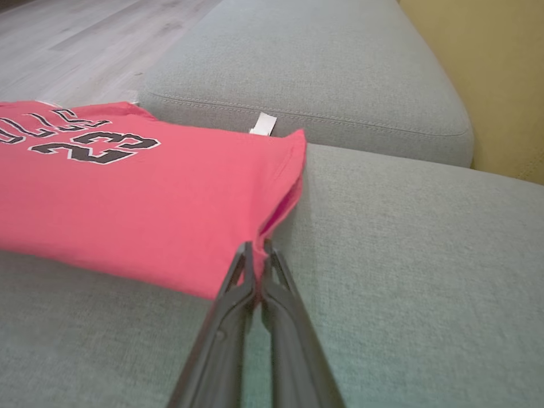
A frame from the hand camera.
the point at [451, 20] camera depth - 26.4 in
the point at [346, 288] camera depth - 7.0 in
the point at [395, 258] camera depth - 7.9 in
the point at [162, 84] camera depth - 17.8 in
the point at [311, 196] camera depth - 9.4 in
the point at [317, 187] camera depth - 9.8 in
